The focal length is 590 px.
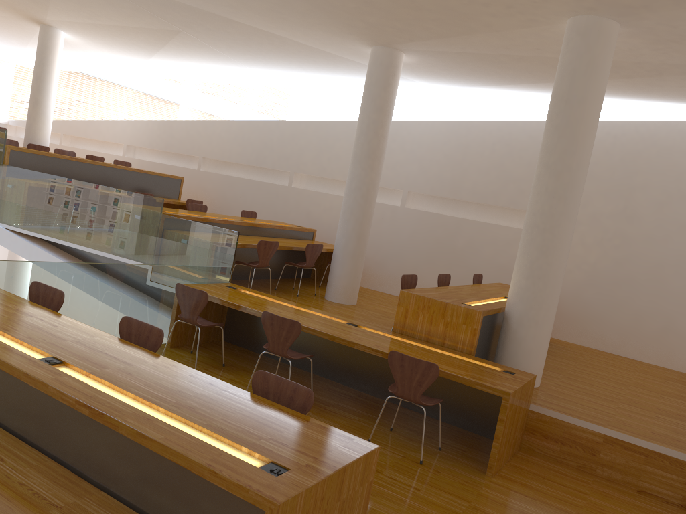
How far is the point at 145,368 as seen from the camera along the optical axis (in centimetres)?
309

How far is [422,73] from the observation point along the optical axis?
828cm

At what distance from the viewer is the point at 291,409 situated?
2.90 m

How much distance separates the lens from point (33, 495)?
232cm

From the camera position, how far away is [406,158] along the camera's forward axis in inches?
364

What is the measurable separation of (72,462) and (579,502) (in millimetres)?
3113

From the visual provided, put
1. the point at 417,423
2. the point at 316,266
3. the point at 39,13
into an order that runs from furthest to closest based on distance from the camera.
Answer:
the point at 39,13
the point at 316,266
the point at 417,423

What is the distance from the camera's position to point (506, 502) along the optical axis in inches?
146

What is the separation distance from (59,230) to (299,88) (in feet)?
16.1

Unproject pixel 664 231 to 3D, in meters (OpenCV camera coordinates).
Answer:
(4.03, -0.32, 7.44)

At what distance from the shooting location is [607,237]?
25.5ft

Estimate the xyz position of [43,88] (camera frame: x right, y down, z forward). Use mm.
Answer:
(-5546, -3130, 10991)

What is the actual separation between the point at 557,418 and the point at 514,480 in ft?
2.44

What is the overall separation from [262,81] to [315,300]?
5.15 meters

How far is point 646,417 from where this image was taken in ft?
16.1

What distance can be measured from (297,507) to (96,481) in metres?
0.95

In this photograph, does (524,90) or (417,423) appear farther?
(524,90)

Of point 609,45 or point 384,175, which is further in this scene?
point 384,175

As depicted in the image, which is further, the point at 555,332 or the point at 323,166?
the point at 323,166

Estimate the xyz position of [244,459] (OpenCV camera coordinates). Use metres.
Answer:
(-0.38, 0.79, 2.32)

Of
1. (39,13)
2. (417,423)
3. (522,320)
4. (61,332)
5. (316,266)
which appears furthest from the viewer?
(39,13)

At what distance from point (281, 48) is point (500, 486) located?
6961 mm

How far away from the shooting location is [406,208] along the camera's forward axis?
30.3 feet
